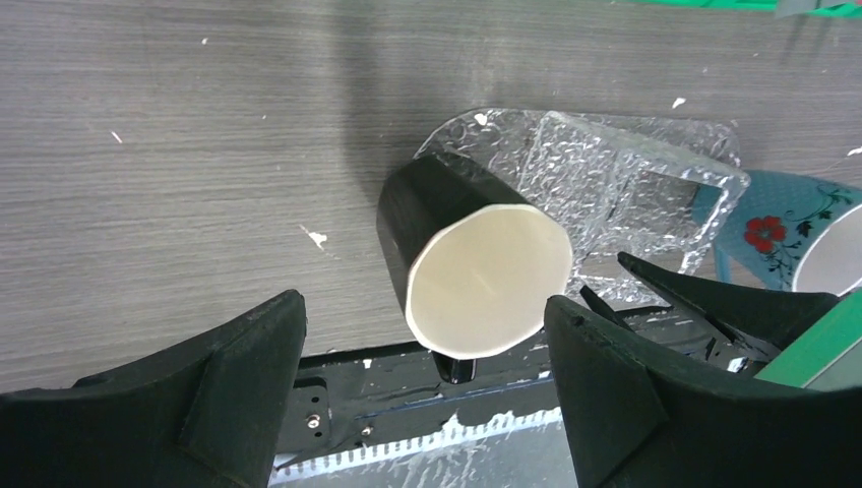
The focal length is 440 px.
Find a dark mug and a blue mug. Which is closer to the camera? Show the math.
Dark mug: pixel (450, 239), depth ~ 18.5 cm
Blue mug: pixel (791, 231), depth ~ 28.4 cm
Comparison: 18.5 < 28.4
Answer: dark mug
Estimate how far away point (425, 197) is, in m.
0.209
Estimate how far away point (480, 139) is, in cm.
29.1
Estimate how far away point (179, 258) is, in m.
0.271
